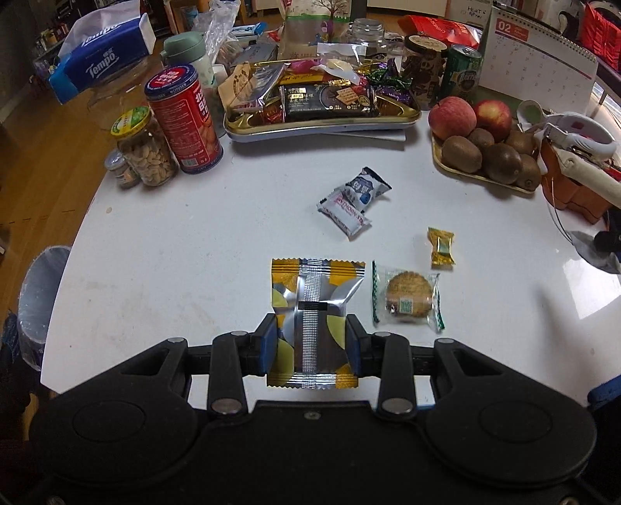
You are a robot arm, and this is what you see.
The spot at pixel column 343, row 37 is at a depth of 486 mm.
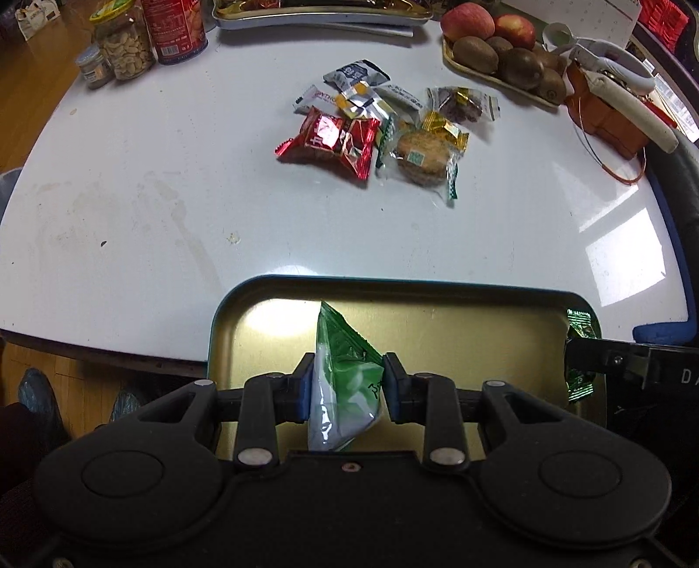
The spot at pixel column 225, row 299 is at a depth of 194 mm.
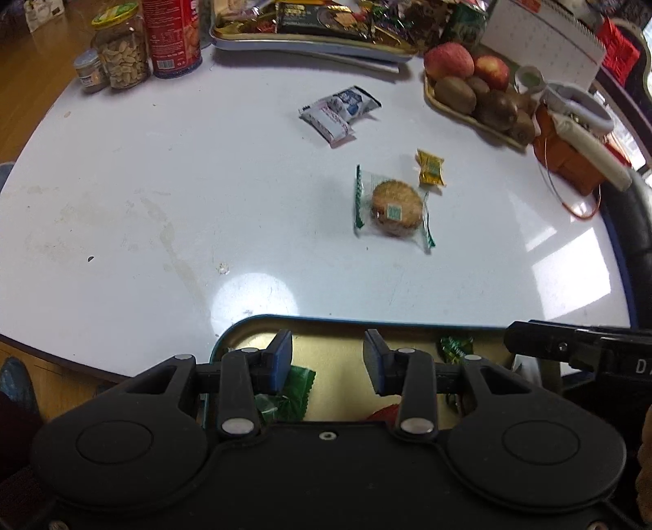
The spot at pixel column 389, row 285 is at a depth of 262 mm.
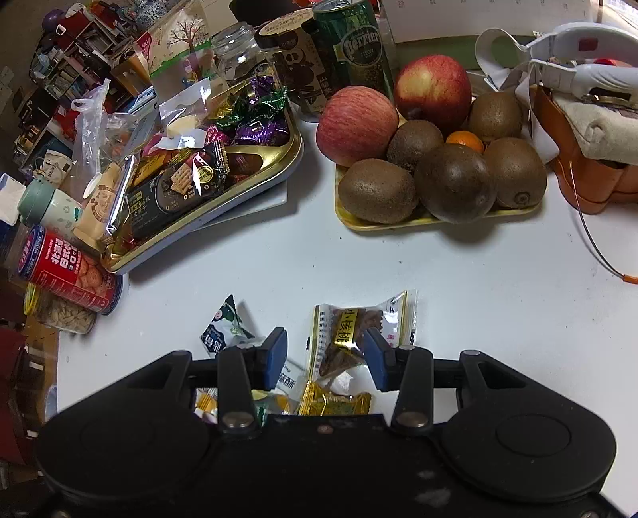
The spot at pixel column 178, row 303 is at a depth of 302 mm.
